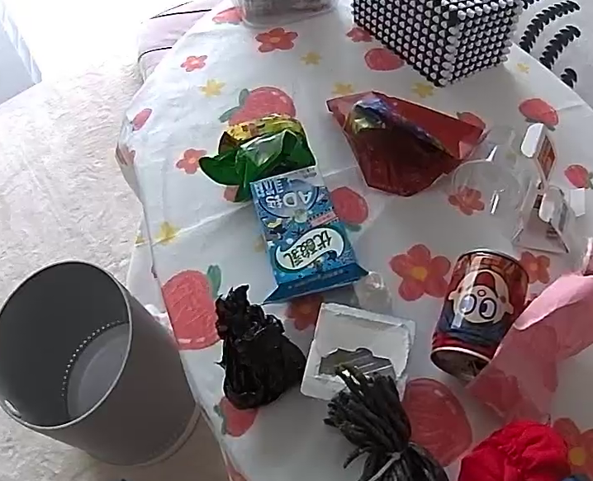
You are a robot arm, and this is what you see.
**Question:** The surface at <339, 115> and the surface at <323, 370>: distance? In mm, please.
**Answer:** Close to 245 millimetres.

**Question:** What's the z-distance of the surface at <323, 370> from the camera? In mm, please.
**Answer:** About 374 millimetres from the camera.

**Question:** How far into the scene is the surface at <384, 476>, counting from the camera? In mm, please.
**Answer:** 327 millimetres from the camera.

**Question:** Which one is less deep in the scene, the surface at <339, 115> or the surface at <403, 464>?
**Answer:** The surface at <403, 464>, by the look of it.

